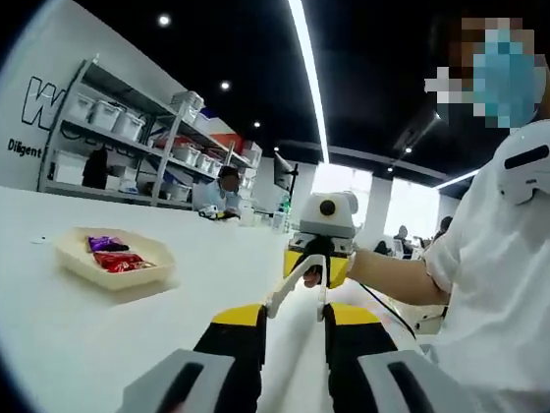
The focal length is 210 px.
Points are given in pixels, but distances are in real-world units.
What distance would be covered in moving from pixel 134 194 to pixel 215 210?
160.1 cm

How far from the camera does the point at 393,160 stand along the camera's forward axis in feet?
15.221

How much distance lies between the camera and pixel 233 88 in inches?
132.12

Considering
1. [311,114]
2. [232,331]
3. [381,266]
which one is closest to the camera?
[232,331]

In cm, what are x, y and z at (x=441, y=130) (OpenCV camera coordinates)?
(299.2, -144.7, 269.3)

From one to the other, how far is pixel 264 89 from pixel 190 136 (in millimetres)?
1534

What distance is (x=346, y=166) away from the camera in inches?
222.62

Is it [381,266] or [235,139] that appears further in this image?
[235,139]

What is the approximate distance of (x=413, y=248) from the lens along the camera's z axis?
13.032 feet

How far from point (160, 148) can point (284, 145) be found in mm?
3691

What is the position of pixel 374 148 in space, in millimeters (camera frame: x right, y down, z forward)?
(2474, -1472, 4649)

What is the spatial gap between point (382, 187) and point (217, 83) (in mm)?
4915

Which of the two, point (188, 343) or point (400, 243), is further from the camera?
point (400, 243)

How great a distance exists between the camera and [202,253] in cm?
48.9

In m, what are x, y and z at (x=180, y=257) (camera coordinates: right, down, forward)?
(-0.206, 0.106, 0.405)

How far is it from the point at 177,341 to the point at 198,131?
10.761 feet

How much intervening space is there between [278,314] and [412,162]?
562.3 centimetres

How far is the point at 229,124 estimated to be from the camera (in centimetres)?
448.5

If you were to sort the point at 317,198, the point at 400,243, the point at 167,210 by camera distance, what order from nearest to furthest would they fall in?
the point at 317,198 < the point at 167,210 < the point at 400,243

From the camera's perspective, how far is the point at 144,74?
2.075 m

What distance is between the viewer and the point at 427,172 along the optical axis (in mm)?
4303

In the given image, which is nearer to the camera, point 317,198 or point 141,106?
point 317,198

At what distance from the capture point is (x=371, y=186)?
5404mm
